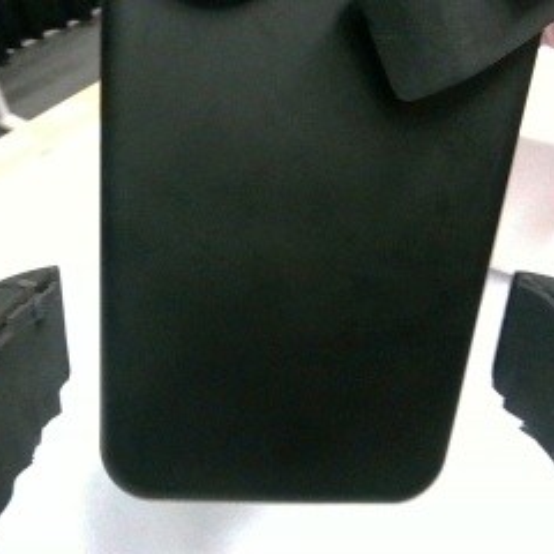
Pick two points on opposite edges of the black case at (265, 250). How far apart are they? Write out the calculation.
True size ≈ 6.9 cm
Edge pixels: (102, 250), (488, 250)
Size in the image = 488 - 102 = 386 px
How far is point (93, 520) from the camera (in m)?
0.219
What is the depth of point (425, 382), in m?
0.102
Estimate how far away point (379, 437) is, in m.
0.105
